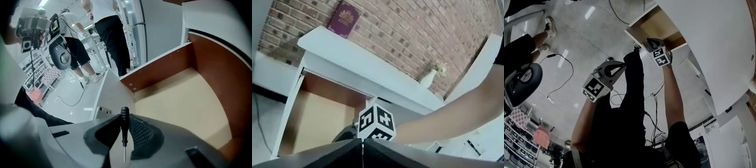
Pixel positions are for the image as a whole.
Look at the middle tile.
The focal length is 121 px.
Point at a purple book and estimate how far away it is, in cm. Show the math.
Location: (345, 19)
Edges: (333, 13), (355, 25)
Apparent span = √((355 - 333)² + (25 - 13)²) = 25 px
Physical span ≈ 16.3 cm
Distance from the camera = focal length · physical span / apparent span = 121 · 16.3 / 25 = 78.9 cm
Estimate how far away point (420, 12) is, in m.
0.892
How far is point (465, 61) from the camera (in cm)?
131.4
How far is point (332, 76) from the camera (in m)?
0.413
